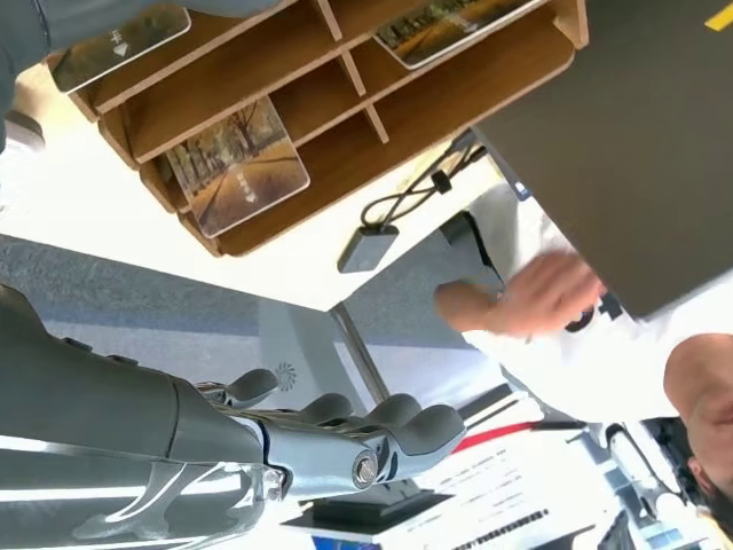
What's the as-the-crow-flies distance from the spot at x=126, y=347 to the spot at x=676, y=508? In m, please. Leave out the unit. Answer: 2.11
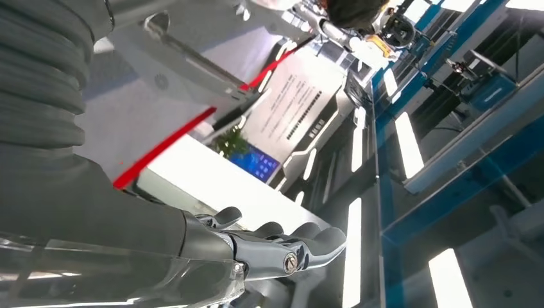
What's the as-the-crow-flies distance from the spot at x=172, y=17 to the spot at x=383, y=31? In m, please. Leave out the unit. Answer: 1.79
